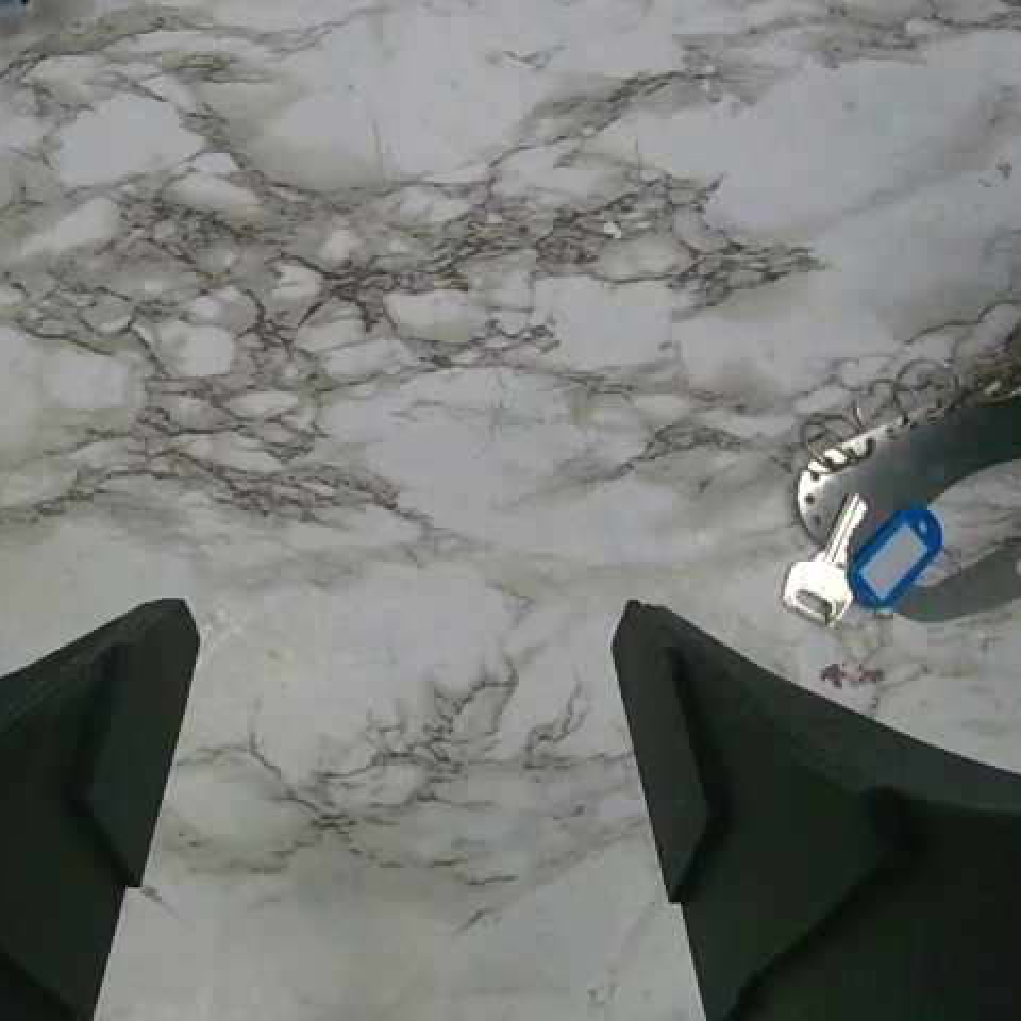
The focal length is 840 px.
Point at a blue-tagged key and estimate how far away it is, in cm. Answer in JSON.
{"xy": [890, 562], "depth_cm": 32.0}
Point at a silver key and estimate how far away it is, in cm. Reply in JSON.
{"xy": [819, 594], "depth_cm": 31.6}
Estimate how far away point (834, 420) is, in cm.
33.3
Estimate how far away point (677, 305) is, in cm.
33.8
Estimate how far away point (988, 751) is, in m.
0.309
